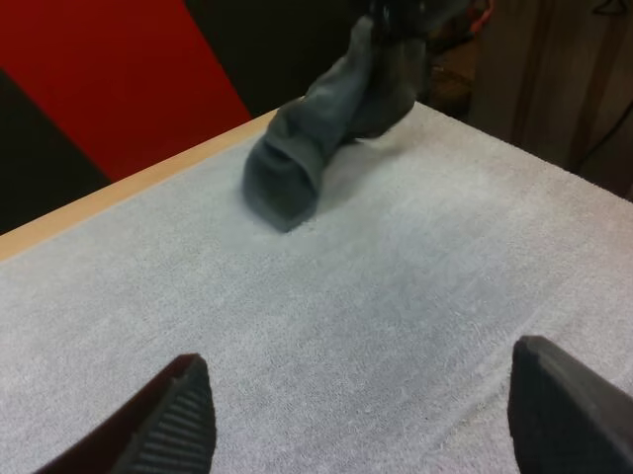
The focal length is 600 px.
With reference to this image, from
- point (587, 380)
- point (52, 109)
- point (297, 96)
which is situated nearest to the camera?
point (587, 380)

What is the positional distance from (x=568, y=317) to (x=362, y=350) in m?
0.184

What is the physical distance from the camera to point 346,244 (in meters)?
0.598

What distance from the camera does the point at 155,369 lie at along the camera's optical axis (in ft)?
1.625

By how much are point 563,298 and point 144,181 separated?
0.454 metres

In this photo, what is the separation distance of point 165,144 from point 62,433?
2.508 ft

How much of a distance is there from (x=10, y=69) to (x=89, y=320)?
1.729 ft

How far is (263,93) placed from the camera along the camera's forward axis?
123.0 centimetres

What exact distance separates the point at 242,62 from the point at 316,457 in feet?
2.901

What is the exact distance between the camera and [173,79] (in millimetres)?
1065

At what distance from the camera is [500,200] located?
2.108ft

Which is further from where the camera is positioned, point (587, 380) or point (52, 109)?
point (52, 109)

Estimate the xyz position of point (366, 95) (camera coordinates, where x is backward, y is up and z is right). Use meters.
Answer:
(-0.637, 0.161, 0.039)

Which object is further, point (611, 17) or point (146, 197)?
point (611, 17)

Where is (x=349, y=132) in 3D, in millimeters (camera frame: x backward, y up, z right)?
(-690, 132, 23)

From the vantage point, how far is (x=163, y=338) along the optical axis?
1.698 feet

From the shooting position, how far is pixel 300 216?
628 millimetres

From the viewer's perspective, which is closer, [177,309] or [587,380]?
[587,380]

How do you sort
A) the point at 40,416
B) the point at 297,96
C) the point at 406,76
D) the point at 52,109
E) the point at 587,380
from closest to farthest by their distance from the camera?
the point at 587,380 < the point at 40,416 < the point at 406,76 < the point at 52,109 < the point at 297,96

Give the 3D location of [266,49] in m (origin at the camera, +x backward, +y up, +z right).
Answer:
(-1.168, 0.383, -0.122)

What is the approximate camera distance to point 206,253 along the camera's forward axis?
59.2 centimetres

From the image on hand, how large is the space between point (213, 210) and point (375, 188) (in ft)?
0.581

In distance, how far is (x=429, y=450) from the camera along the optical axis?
0.443m
